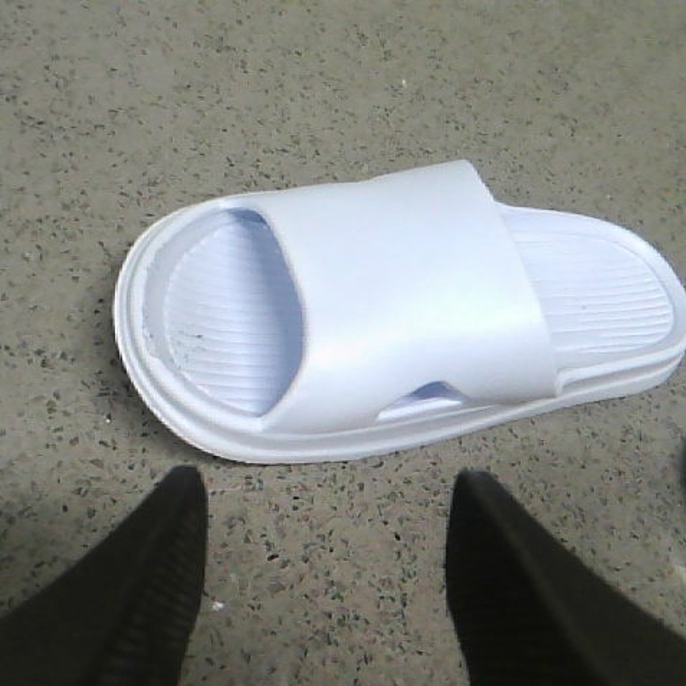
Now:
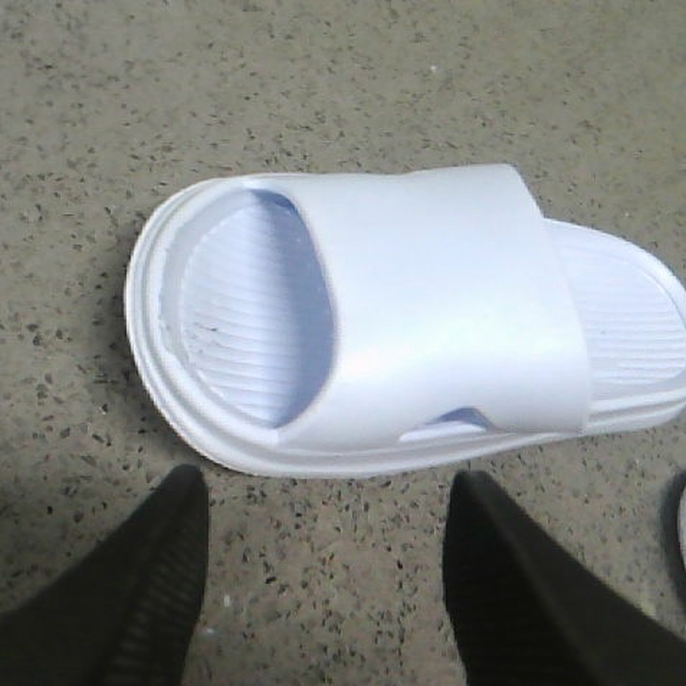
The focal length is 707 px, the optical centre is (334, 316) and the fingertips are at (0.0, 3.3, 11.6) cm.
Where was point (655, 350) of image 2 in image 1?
[637, 318]
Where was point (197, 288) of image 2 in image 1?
[181, 301]
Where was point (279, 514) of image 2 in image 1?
[277, 498]
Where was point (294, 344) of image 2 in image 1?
[276, 344]
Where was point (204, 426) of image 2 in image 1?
[193, 420]
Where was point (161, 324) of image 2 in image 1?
[145, 333]
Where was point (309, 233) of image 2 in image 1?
[279, 242]
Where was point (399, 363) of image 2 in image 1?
[365, 347]
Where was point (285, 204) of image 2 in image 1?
[259, 220]
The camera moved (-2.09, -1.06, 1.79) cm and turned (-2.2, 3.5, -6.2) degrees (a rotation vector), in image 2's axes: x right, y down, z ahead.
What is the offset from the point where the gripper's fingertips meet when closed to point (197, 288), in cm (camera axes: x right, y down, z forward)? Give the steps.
Same point in image 1: (181, 301)
Lens distortion: small
Corrected for the turn = (181, 301) rotated by (2.2, -3.5, 6.2) degrees = (139, 254)
Parallax in x = 139 - 197 = -58 px
Pixels from centre = 139 - 334 = -195 px
Depth = (focal length × move right - pixels from centre × move ahead) / parallax = (707 × (-2.09) - (-195) × 1.79) / (-58) = (-1477.63 - (-349.05)) / (-58) = -1128.58 / (-58) = 19.5 cm
Right of the camera = (x - centre x) × depth / focal length = (197 - 334) × 19.5 / 707 = -3.8 cm
Down from the camera = (y - centre y) × depth / focal length = (288 - 316) × 19.5 / 707 = -0.8 cm
Offset = (right, down, depth) - fingertips = (-3.8, -0.8, 19.5) - (0.0, 3.3, 11.6) = (-3.8, -4.1, 7.9) cm
Between the fingers? no
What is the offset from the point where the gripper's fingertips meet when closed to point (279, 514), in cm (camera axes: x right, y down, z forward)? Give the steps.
Same point in image 1: (277, 498)
Lens distortion: small
Corrected for the turn = (277, 498) rotated by (2.2, -3.5, 6.2) degrees = (216, 461)
Parallax in x = 216 - 279 = -63 px
Pixels from centre = 216 - 334 = -118 px
Depth = (focal length × move right - pixels from centre × move ahead) / parallax = (707 × (-2.09) - (-118) × 1.79) / (-63) = (-1477.63 - (-211.22)) / (-63) = -1266.41 / (-63) = 20.1 cm
Right of the camera = (x - centre x) × depth / focal length = (279 - 334) × 20.1 / 707 = -1.6 cm
Down from the camera = (y - centre y) × depth / focal length = (514 - 316) × 20.1 / 707 = 5.6 cm
Offset = (right, down, depth) - fingertips = (-1.6, 5.6, 20.1) - (0.0, 3.3, 11.6) = (-1.6, 2.3, 8.5) cm
Between the fingers? no
